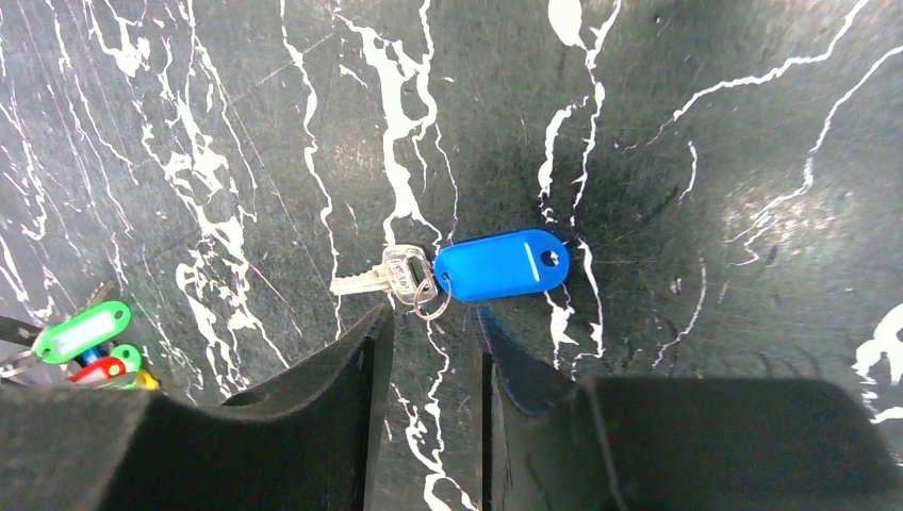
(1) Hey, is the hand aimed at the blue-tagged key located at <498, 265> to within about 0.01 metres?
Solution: nope
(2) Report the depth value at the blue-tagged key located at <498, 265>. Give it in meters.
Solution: 0.151 metres
